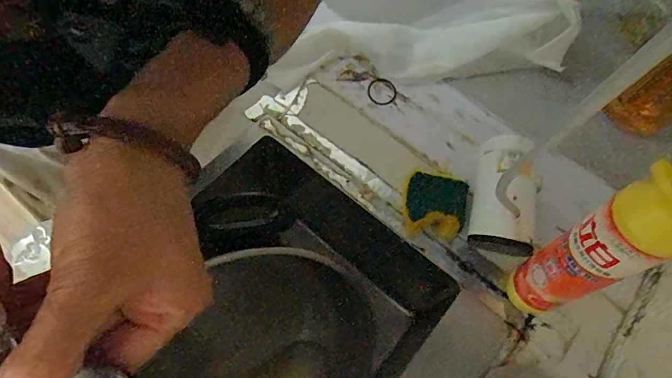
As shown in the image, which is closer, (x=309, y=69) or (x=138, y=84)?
(x=138, y=84)

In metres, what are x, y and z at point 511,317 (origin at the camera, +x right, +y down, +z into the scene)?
(0.187, 0.137, 0.443)

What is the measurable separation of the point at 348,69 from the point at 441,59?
128 mm

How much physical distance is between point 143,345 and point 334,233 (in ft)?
1.172

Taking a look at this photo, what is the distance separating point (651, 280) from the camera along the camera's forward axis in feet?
1.509

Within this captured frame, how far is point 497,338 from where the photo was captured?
0.434m

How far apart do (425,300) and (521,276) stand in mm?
117

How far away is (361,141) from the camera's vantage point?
535mm

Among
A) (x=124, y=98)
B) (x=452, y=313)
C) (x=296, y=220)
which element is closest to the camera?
(x=124, y=98)

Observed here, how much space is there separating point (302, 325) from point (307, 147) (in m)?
0.235

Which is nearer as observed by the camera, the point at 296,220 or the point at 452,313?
the point at 452,313

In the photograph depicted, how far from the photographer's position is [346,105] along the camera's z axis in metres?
0.562

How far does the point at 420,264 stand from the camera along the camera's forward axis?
48.0cm

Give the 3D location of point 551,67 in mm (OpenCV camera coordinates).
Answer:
(285, -162, 550)

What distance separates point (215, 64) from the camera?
23.0 centimetres

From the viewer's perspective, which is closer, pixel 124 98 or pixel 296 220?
pixel 124 98

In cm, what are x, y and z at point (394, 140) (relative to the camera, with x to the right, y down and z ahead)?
(7.6, -6.3, 53.9)

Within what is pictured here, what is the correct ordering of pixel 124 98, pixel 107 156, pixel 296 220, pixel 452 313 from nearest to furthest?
1. pixel 107 156
2. pixel 124 98
3. pixel 452 313
4. pixel 296 220

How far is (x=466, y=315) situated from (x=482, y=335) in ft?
0.081

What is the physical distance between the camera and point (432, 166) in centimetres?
52.2

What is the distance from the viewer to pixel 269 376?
534mm

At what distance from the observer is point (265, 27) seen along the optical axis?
255 millimetres

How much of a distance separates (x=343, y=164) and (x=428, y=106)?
0.492 ft
